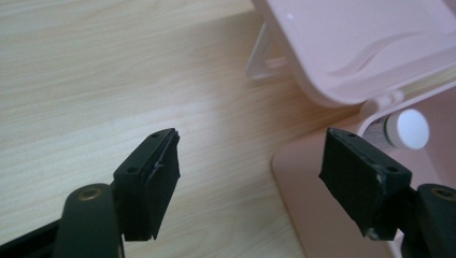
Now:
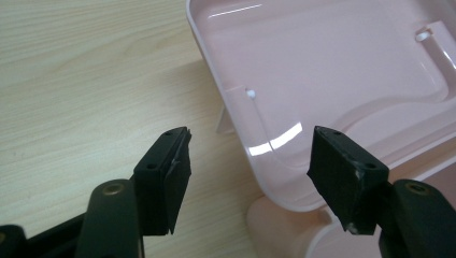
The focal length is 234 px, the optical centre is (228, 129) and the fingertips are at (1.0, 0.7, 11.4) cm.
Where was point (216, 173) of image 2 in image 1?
[242, 121]
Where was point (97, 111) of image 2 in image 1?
[127, 57]
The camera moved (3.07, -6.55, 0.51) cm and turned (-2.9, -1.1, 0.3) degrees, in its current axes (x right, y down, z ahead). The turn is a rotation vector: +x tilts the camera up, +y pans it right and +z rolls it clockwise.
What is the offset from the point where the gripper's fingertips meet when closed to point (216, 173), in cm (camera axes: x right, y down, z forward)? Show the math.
Same point in image 1: (242, 121)
Lens distortion: small
Corrected for the turn = (242, 121) rotated by (2.9, 1.1, -0.3) degrees = (246, 109)
Shift in y = 109 - 173 = -64 px
Pixels from centre = 109 - 129 = -20 px
Depth = (focal length * move down - pixels from centre * move ahead) / shift = (234 * (-6.55) - (-20) * 0.51) / (-64) = (-1532.7 - (-10.2)) / (-64) = -1522.5 / (-64) = 23.8 cm
Right of the camera = (x - centre x) * depth / focal length = (216 - 228) * 23.8 / 234 = -1.2 cm
Down from the camera = (y - centre y) * depth / focal length = (173 - 129) * 23.8 / 234 = 4.5 cm
Offset = (right, down, depth) - fingertips = (-1.2, 4.5, 23.8) - (1.0, 0.7, 11.4) = (-2.2, 3.8, 12.4) cm
Between the fingers? no
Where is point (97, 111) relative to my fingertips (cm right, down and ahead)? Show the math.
Same point in image 1: (127, 57)
Lens distortion: small
Corrected for the turn = (127, 57) rotated by (2.9, 1.1, -0.3) degrees = (130, 45)
Shift in y = 45 - 111 = -66 px
Pixels from centre = 45 - 129 = -84 px
Depth = (focal length * move down - pixels from centre * move ahead) / shift = (234 * (-6.55) - (-84) * 0.51) / (-66) = (-1532.7 - (-42.84)) / (-66) = -1489.86 / (-66) = 22.6 cm
Right of the camera = (x - centre x) * depth / focal length = (97 - 228) * 22.6 / 234 = -12.7 cm
Down from the camera = (y - centre y) * depth / focal length = (111 - 129) * 22.6 / 234 = -1.7 cm
Offset = (right, down, depth) - fingertips = (-12.7, -1.7, 22.6) - (1.0, 0.7, 11.4) = (-13.7, -2.4, 11.2) cm
Between the fingers? no
